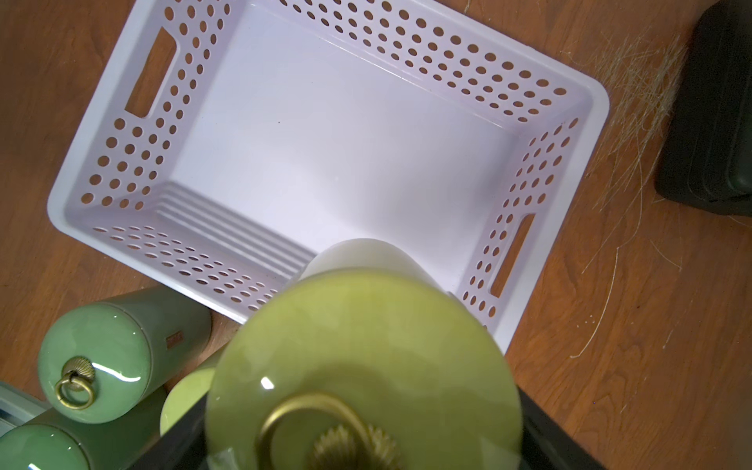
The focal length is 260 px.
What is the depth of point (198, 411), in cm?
7.3
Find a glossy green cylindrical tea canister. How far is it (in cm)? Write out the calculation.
Pixel: (123, 341)
Edges: (90, 304), (155, 389)
Apparent size = sqrt((155 - 90)^2 + (389 - 304)^2) = 107 px
True size: about 7.3 cm
Distance from the camera = focal length * true size / apparent size = 260 * 7.3 / 107 = 17.7 cm
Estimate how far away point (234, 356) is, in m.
0.063
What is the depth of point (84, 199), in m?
0.205
